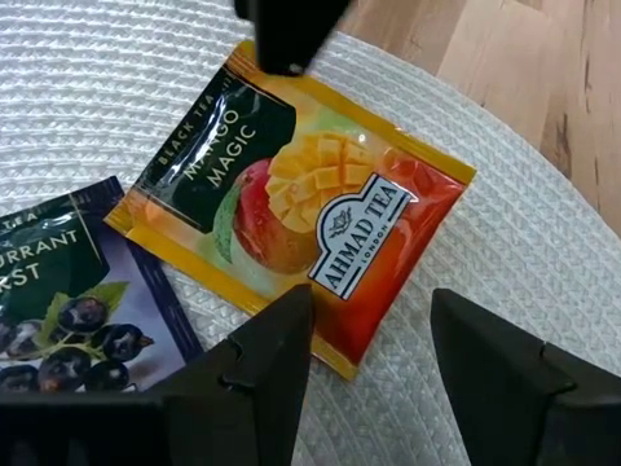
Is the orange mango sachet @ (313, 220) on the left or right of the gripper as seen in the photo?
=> left
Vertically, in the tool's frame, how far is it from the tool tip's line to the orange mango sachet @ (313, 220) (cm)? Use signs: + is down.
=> -2.4
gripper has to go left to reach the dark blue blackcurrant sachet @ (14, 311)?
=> yep
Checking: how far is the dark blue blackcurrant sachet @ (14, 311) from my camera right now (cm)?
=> 8.8
